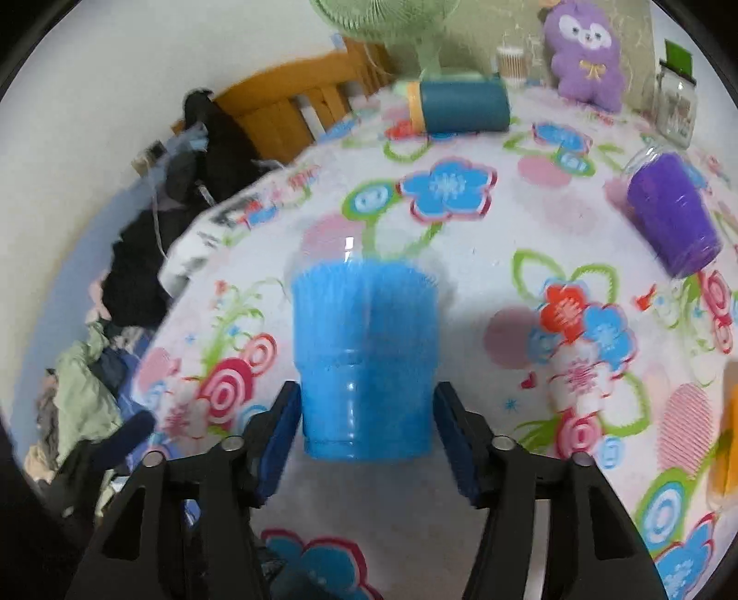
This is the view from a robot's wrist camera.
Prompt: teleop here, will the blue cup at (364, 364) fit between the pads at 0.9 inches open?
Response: No

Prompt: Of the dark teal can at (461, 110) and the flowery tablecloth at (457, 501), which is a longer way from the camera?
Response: The dark teal can

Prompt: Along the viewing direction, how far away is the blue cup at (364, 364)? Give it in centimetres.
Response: Roughly 9.3 centimetres

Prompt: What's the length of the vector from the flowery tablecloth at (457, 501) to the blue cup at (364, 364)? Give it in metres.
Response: Roughly 0.083 metres

